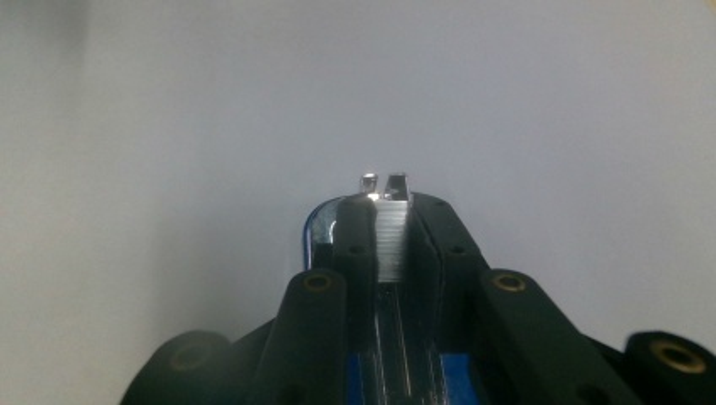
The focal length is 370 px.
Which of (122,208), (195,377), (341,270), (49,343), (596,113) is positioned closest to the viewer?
(195,377)

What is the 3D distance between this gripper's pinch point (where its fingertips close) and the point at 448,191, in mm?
56

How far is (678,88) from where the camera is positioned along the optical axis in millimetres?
184

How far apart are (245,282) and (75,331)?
0.206 ft

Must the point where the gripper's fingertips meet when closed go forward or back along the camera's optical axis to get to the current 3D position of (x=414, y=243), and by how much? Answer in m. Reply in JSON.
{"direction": "back", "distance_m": 0.023}

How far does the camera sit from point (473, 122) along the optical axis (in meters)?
0.173

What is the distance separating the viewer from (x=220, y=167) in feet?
0.527

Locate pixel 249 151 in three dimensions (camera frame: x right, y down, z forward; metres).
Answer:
(-0.048, -0.023, 0.164)

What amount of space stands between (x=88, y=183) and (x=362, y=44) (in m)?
0.143

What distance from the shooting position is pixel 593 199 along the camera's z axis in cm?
15.9

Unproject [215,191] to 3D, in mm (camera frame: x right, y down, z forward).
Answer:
(-60, -4, 156)

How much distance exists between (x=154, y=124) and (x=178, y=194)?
0.040 meters

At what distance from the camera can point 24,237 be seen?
14.6cm

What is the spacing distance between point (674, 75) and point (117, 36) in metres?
0.289

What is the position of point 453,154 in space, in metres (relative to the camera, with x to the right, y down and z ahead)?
(0.043, -0.021, 0.166)

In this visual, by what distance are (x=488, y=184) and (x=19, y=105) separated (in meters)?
0.220

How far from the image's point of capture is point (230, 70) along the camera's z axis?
0.182 metres

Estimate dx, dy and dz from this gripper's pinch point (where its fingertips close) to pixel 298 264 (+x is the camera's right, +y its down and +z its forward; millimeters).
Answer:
(-32, 18, 32)

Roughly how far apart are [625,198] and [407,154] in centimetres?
9.7

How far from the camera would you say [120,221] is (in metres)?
0.150

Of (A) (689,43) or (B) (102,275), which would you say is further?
(A) (689,43)

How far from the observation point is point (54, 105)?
172 mm

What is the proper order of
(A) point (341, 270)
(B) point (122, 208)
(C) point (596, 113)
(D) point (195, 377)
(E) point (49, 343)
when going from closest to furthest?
(D) point (195, 377), (A) point (341, 270), (E) point (49, 343), (B) point (122, 208), (C) point (596, 113)

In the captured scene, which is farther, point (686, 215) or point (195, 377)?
point (686, 215)

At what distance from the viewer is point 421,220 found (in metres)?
0.088

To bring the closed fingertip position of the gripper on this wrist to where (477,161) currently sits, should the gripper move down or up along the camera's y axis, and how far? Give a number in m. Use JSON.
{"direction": "up", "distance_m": 0.025}
